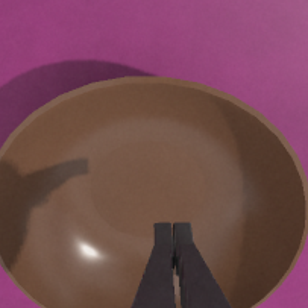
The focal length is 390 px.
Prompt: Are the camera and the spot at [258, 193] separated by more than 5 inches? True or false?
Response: True.

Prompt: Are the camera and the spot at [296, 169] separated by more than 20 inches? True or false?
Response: False.

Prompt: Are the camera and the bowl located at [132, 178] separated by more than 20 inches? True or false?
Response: False.

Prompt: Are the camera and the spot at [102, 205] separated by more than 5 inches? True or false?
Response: True.

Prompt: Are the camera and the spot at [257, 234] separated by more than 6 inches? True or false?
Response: True.

